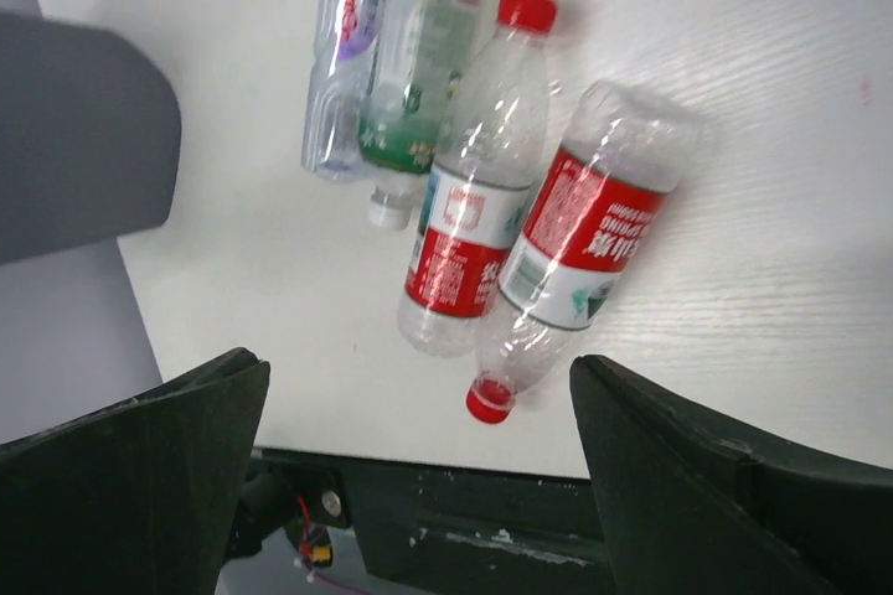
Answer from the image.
Operator: Camera-to-red cap at (489,397) range? Report lengths in m. No need to be exact.
Robot: 0.36
Operator: Teleop here, how wide is the red cap at (489,397) so I can set the jaws? Report lengths in m. No need to be exact.
Robot: 0.03
